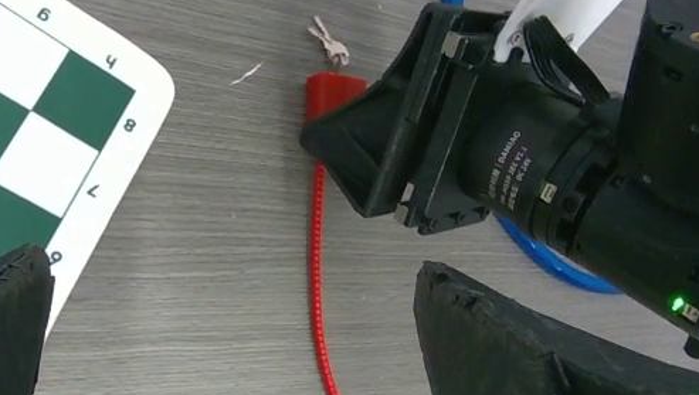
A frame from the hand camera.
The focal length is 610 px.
Which would the camera see as farther away: the point at (311, 333) or the point at (667, 176)?
=> the point at (311, 333)
I need to know which is nearer the camera, the point at (565, 51) or the point at (407, 360).
=> the point at (565, 51)
What is the depth value of the point at (221, 40)?
=> approx. 330mm
Less than 200mm between the lens and the point at (325, 306)? Return a boolean.
=> false
